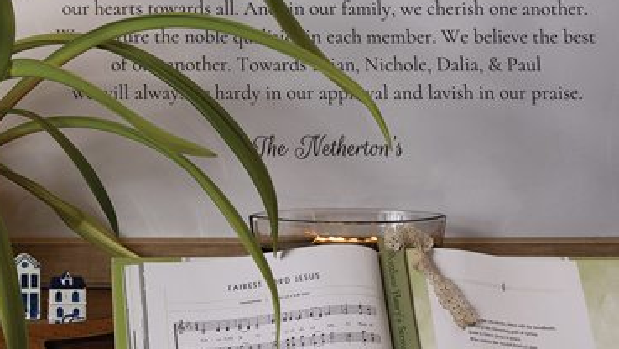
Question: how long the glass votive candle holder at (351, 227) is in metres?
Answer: Maybe 0.16 m.

